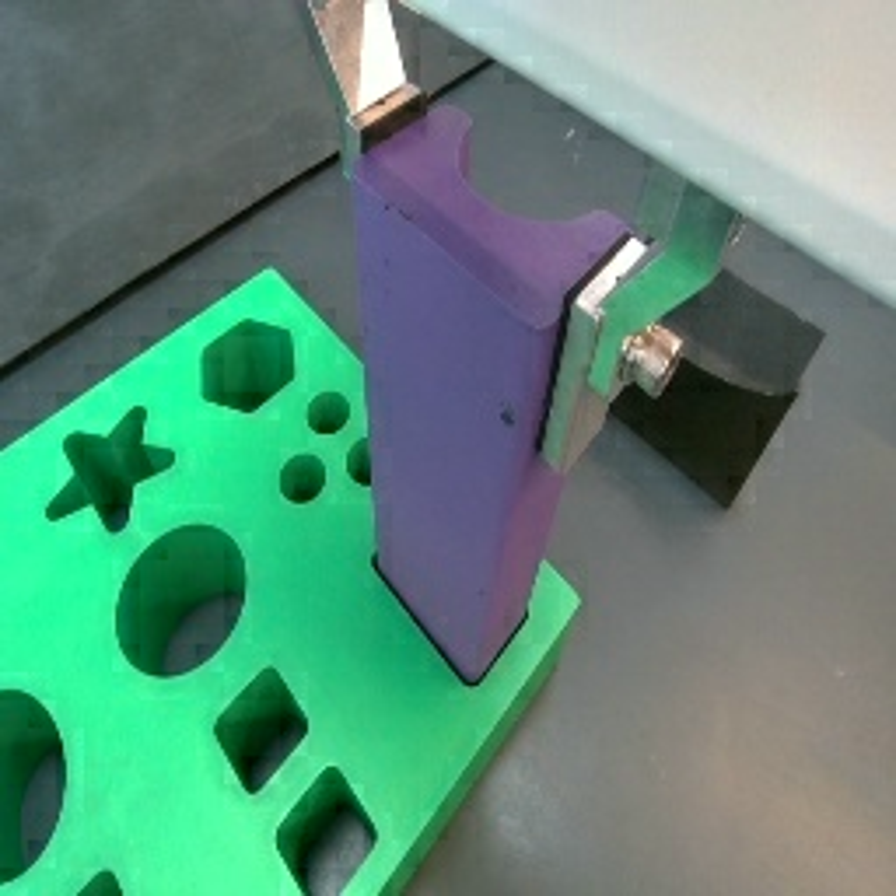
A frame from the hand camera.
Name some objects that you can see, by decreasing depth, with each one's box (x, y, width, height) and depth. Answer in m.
black block: [612, 273, 210, 235]; 0.350 m
green shape sorting board: [0, 273, 578, 623]; 0.210 m

